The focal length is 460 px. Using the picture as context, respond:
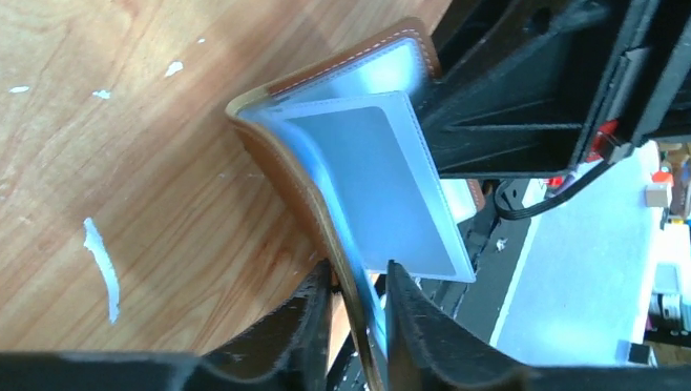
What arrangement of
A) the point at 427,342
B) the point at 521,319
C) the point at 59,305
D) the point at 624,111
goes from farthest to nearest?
the point at 521,319 → the point at 624,111 → the point at 59,305 → the point at 427,342

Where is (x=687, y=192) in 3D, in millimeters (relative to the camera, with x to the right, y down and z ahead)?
(2764, -23, 3528)

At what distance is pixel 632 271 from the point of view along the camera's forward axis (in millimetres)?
627

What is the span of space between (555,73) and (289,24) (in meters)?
0.109

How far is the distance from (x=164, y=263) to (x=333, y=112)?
0.077 meters

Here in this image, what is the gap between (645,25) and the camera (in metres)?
0.131

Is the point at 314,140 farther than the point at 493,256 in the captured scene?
No

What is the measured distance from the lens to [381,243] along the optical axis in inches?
6.85

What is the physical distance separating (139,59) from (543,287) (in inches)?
14.11

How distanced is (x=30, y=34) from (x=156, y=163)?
4.9cm

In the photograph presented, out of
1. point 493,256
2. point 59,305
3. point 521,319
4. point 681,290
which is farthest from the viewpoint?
point 681,290

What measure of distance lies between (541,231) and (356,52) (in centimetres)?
29.5

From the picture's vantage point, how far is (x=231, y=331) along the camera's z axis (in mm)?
174

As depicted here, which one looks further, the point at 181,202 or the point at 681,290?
the point at 681,290

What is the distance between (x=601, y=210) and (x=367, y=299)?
0.471 m

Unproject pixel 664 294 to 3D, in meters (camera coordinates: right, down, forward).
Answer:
(2.363, 0.734, 3.205)

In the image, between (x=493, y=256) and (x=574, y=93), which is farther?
(x=493, y=256)

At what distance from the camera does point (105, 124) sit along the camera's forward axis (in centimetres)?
14.5

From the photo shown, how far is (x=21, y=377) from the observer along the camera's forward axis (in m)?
0.034

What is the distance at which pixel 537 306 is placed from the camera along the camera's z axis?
1.235 feet

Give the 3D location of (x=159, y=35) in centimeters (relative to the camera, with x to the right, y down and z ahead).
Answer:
(-6.3, -5.4, 15.8)

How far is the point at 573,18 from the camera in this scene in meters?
0.128

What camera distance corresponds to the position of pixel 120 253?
147mm
